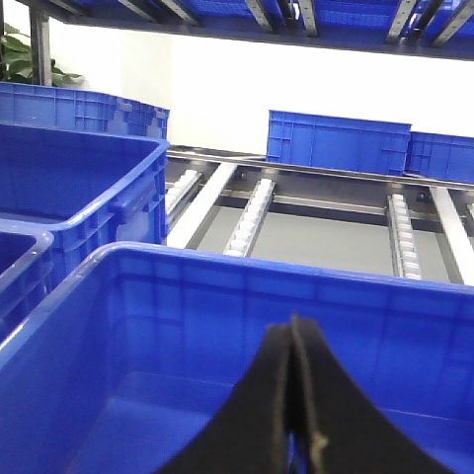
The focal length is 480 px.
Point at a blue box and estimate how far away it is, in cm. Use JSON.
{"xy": [91, 188], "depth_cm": 82.5}
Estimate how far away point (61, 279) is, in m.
0.506
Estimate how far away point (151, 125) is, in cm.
189.8
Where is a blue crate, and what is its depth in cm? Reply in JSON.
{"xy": [301, 138], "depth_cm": 149.4}
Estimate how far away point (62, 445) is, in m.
0.423
